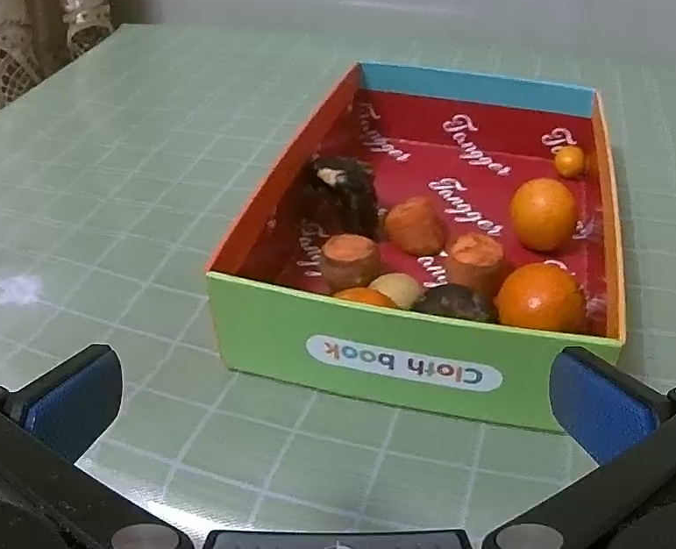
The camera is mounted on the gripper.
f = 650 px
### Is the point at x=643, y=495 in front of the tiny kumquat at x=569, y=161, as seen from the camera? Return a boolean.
True

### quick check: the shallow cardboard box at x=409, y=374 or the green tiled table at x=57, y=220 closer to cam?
shallow cardboard box

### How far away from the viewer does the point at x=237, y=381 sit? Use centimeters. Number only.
28.4

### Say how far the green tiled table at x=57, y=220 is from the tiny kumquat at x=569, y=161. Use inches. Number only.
12.9

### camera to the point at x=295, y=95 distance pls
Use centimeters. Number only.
51.9

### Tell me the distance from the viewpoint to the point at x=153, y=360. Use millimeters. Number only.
294

